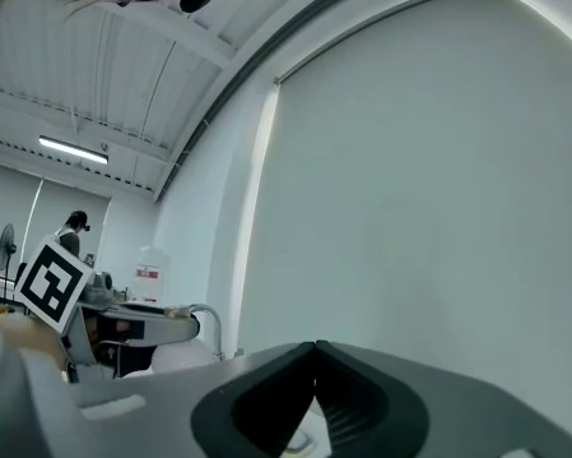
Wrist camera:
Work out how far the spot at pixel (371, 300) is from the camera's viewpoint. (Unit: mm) 433 millimetres
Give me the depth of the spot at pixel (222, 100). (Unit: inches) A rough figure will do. 68 inches
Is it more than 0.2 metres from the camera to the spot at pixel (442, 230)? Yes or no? yes
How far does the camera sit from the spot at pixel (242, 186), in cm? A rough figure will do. 99 centimetres
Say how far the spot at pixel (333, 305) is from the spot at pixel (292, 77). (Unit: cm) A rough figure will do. 147 centimetres
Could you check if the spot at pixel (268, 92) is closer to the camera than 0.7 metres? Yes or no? no
